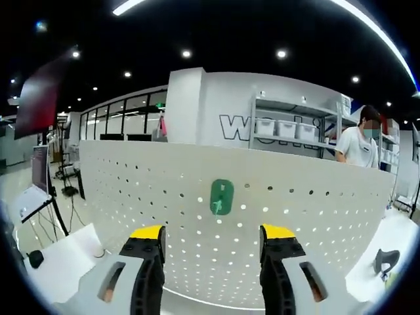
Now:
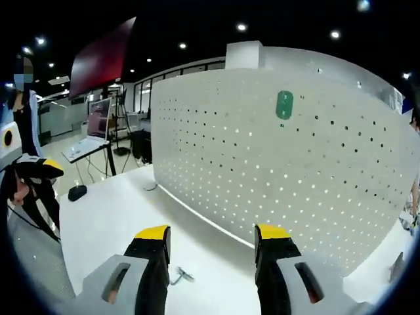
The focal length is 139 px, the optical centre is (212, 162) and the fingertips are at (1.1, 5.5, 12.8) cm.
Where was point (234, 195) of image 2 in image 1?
[193, 264]
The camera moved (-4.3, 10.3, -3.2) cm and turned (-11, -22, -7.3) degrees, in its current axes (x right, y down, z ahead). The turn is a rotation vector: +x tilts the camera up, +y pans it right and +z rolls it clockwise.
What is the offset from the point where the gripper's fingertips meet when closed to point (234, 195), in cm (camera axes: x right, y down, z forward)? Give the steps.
Same point in image 1: (193, 264)
Lens distortion: too large to triangulate
Estimated depth ≈ 28.1 cm
Right of the camera ≈ 4.7 cm
Down from the camera ≈ 7.0 cm
From the fingertips = (right, down, depth) - fingertips = (4.7, 7.0, 28.1) - (1.1, 5.5, 12.8) = (3.6, 1.5, 15.3) cm
If I closed now, would that point be between the fingertips? no
